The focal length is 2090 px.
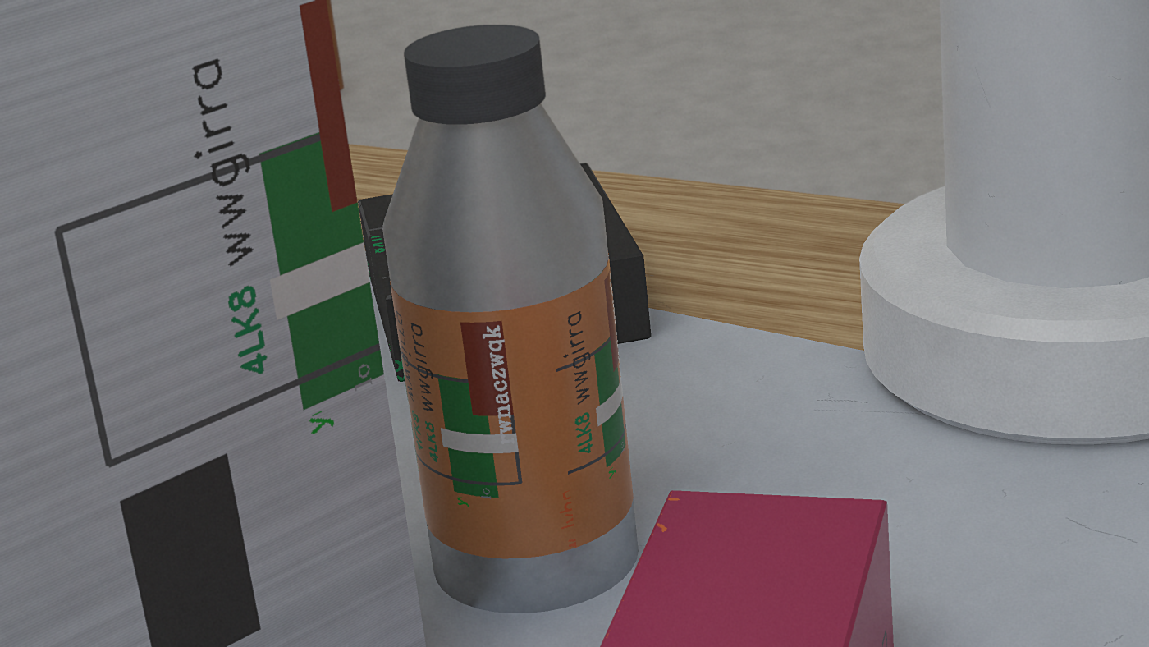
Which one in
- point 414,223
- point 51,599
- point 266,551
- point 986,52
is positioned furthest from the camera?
point 986,52

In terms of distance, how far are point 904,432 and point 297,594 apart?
193mm

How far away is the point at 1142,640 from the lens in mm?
455

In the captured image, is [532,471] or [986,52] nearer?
[532,471]

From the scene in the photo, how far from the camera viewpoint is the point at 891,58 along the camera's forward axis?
3.84m

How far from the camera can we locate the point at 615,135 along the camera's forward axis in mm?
3608

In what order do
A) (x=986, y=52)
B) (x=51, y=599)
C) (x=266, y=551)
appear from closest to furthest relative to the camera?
(x=51, y=599) → (x=266, y=551) → (x=986, y=52)

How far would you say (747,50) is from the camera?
3972mm

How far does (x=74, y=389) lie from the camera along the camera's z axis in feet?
1.24

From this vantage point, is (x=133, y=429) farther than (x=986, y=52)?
No

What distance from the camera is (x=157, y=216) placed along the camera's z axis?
14.98 inches

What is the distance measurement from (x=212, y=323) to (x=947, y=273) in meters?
0.23

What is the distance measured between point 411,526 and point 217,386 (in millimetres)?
142

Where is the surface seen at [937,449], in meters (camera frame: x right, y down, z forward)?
(0.094, 0.033, 0.542)

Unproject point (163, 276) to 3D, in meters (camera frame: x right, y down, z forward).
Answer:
(-0.075, -0.009, 0.385)

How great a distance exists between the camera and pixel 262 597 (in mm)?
419

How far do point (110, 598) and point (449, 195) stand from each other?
0.12 metres

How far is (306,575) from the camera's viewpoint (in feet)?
1.40

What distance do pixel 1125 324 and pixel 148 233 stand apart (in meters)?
0.26

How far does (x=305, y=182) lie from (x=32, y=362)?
2.49 inches

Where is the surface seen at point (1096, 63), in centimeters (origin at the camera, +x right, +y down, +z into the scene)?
(12.8, -6.4, 51.5)

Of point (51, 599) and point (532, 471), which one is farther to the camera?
point (532, 471)

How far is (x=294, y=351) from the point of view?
0.41m
